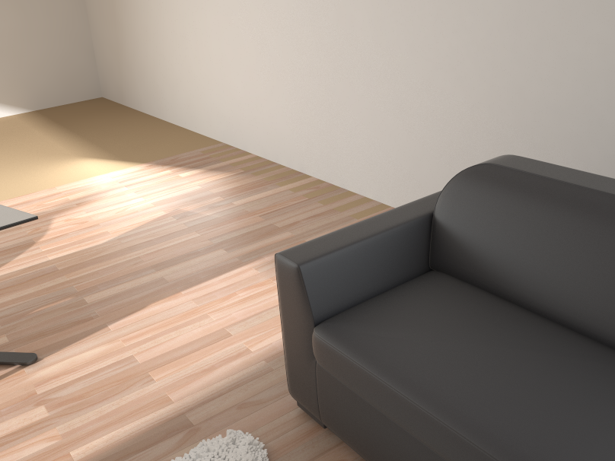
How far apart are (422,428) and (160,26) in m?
5.46

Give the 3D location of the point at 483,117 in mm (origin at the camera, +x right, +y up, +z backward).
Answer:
(919, 591, -3485)

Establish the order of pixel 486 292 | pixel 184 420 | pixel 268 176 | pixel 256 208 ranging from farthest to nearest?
1. pixel 268 176
2. pixel 256 208
3. pixel 184 420
4. pixel 486 292

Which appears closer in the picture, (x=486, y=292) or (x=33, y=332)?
(x=486, y=292)

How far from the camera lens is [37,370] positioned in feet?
9.69

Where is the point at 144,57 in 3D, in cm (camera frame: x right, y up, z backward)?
(-172, 183, -692)

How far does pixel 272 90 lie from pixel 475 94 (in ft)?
6.52

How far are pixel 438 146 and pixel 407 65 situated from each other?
1.63ft

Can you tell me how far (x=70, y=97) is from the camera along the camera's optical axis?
8188mm

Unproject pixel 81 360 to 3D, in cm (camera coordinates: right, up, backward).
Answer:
(-100, -57, -300)

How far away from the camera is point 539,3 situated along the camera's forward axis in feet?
9.86

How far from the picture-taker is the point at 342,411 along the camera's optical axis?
7.45 ft

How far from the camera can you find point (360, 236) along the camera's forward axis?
7.92 ft

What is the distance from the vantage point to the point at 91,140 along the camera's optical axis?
254 inches

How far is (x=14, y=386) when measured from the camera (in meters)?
2.86

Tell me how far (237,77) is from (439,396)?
4.08 meters

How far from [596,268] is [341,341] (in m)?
0.80

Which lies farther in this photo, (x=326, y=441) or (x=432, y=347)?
(x=326, y=441)

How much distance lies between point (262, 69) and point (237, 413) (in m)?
3.15

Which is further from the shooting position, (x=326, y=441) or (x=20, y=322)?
(x=20, y=322)

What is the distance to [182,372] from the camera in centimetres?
286

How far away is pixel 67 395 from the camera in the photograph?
9.11ft

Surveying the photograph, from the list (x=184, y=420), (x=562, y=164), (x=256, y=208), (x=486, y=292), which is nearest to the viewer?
(x=486, y=292)
